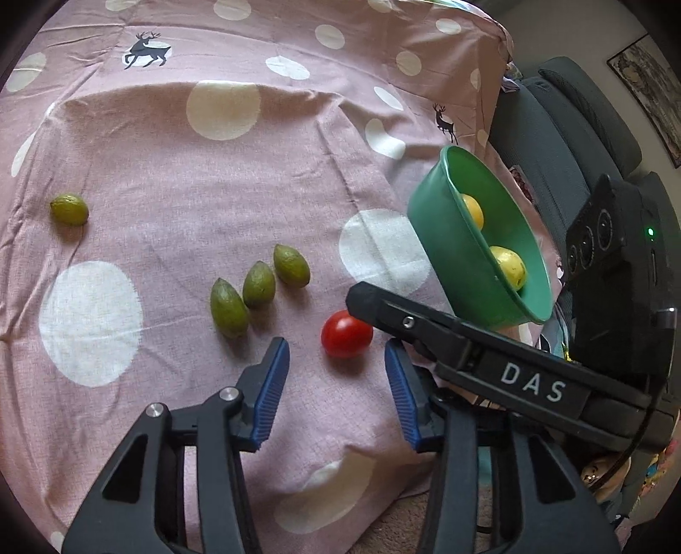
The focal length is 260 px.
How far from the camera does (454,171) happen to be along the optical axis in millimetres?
264

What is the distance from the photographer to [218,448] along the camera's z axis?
1.99 inches

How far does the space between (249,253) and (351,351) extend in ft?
0.280

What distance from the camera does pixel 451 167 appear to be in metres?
0.258

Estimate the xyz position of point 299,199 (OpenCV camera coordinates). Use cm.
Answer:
(-3.2, -6.0, 19.0)

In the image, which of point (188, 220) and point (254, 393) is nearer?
point (254, 393)

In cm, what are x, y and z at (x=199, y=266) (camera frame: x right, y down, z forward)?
(-8.3, -0.8, 13.6)

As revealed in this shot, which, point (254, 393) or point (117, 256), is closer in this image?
point (254, 393)

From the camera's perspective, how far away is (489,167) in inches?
23.16

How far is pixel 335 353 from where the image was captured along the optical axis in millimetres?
142

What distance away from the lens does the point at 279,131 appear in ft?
0.662

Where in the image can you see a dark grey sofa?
(566, 141)

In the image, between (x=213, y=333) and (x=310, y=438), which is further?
(x=213, y=333)

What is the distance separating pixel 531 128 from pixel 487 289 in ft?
2.639

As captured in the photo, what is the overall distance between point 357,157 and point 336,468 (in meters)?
0.222

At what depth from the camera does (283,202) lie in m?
0.184

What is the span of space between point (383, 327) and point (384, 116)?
30.9cm

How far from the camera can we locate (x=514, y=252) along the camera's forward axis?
0.267 metres

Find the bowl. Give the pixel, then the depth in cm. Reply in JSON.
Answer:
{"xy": [443, 239], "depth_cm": 18.7}
